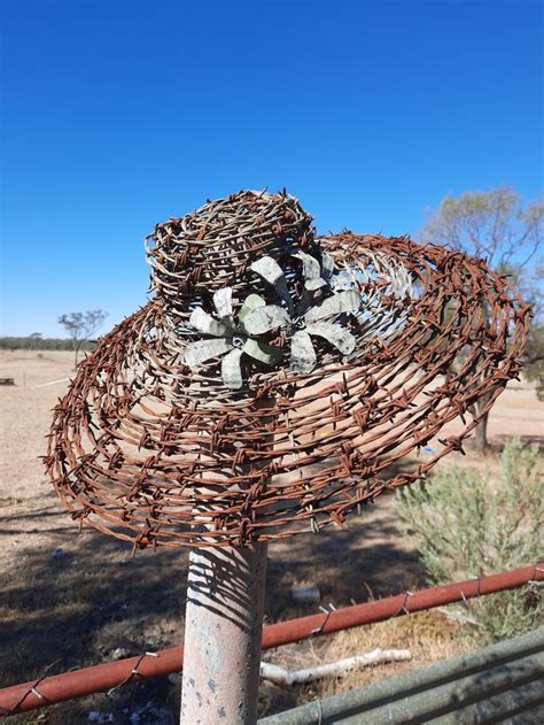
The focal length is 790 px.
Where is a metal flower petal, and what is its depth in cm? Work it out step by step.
Position in the image: (334, 306)
Endpoints: (304, 317), (359, 295)
Span in the image = √((359 - 304)² + (317 - 295)²) = 59 px
Actual span ≈ 6.7 cm
Distance from the camera = focal length · actual span / span in the image = 790 · 6.7 / 59 = 89.7 cm
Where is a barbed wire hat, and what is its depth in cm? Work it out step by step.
Position in the image: (279, 377)
Endpoints: (48, 463), (513, 291)
Span in the image = √((513 - 48)² + (463 - 291)²) = 496 px
Actual span ≈ 54.9 cm
Distance from the camera = focal length · actual span / span in the image = 790 · 54.9 / 496 = 87.4 cm
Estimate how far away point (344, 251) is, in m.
1.071
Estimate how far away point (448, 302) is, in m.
0.933
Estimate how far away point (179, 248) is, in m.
0.942
